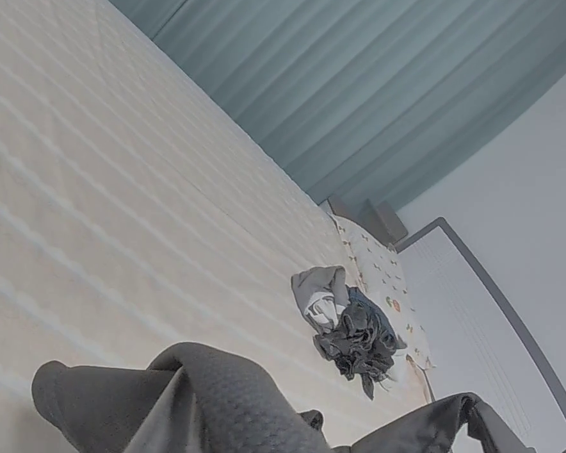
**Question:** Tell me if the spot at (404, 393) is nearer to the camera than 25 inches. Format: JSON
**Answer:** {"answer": false}

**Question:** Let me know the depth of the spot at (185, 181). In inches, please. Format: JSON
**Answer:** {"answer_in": 26.9}

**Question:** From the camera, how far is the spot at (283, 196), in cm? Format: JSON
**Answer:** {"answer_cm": 124.1}

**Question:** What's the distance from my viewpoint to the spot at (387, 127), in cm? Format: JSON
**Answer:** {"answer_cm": 179.1}

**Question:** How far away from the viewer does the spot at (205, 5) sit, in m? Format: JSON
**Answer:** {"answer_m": 1.345}

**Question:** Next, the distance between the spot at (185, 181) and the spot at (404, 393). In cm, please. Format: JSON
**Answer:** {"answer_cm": 96.3}

